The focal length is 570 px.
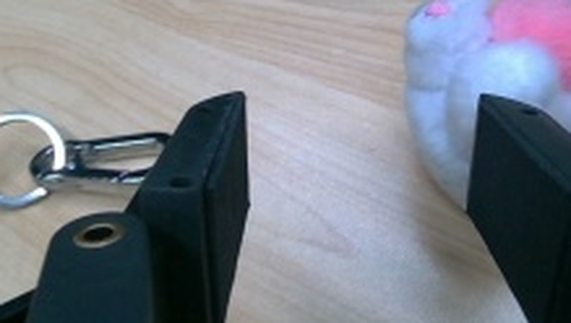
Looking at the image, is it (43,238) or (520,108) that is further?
(43,238)

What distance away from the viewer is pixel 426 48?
0.14 m

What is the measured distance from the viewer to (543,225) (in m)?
0.08

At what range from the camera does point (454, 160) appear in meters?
0.13

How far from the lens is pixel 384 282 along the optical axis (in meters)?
0.14

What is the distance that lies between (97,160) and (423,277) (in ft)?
0.35

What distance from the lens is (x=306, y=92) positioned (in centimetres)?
18.7

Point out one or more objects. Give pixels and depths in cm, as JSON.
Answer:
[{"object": "key clip", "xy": [66, 160], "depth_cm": 17.6}]

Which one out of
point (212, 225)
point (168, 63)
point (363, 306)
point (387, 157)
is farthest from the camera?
point (168, 63)

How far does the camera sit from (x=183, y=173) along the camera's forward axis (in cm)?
7.8

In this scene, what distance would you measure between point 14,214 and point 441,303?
127 mm

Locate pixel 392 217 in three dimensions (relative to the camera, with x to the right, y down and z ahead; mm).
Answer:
(29, 15, 154)

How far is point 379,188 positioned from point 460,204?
24 millimetres

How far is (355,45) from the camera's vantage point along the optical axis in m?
0.20

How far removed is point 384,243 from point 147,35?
126 mm

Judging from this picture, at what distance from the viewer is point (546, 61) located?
0.12 metres

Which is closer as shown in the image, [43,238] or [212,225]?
[212,225]

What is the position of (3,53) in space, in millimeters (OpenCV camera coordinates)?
(-110, -43, 225)
